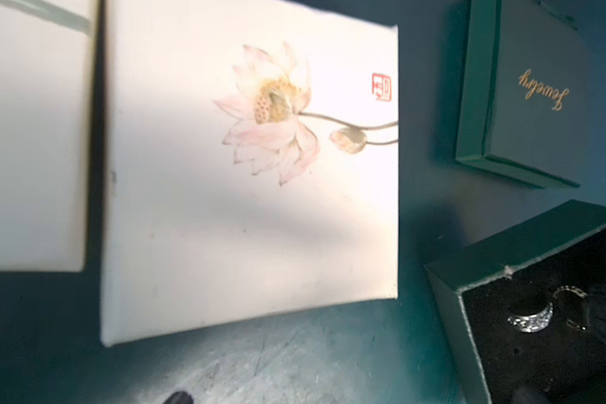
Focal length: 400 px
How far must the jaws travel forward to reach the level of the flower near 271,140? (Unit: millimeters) 41 mm
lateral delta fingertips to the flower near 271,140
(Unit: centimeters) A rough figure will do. left: 2 cm
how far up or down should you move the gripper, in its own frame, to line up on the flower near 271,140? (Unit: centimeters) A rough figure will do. up: 4 cm
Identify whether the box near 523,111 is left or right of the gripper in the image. right
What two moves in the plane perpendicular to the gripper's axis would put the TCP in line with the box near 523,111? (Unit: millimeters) right: 83 mm and up: 21 mm
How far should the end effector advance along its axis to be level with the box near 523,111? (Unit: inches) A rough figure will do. 5 in
